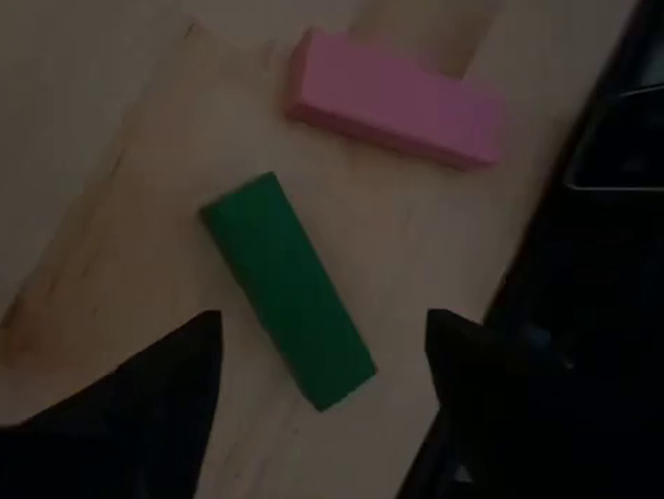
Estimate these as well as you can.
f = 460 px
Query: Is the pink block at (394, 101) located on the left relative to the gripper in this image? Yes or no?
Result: no
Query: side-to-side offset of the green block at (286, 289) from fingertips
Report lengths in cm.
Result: 1 centimeter to the left
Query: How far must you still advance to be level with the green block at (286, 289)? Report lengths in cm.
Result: 3 centimeters
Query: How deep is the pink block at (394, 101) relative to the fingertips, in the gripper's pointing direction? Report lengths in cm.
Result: 6 centimeters
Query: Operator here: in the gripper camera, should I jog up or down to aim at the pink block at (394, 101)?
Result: up
